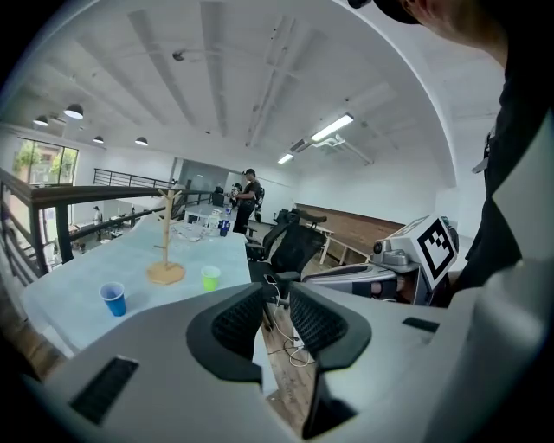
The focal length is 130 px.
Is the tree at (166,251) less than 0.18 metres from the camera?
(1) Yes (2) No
2
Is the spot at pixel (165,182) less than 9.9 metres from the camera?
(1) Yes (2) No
1
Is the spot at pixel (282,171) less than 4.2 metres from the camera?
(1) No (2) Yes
1
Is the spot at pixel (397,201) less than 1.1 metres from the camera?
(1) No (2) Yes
1
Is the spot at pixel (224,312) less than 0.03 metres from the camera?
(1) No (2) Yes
1
